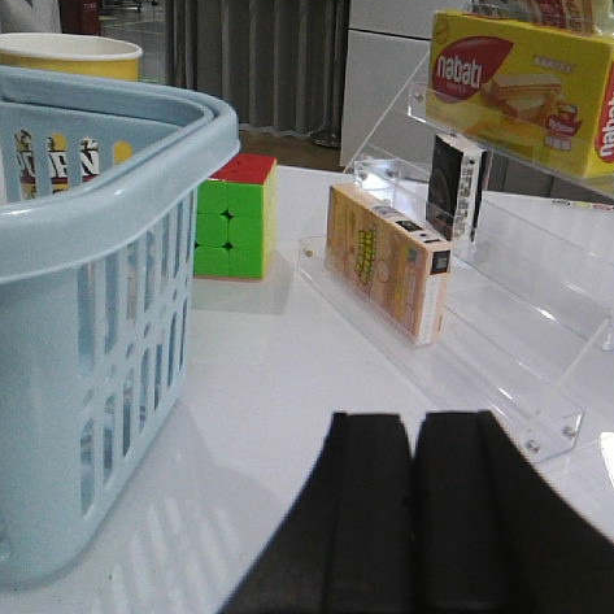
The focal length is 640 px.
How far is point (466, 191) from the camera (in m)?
0.488
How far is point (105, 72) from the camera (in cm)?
51.2
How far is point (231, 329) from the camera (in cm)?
49.8
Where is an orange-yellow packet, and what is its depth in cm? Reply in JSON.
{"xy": [382, 257], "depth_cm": 51.3}
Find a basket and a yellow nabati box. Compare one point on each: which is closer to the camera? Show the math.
Basket: pixel (81, 212), depth ≈ 20.0 cm
Yellow nabati box: pixel (535, 82), depth ≈ 46.8 cm
Compare the depths: 20.0 < 46.8
Closer to the camera: basket
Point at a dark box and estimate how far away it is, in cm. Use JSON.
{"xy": [457, 186], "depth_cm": 48.5}
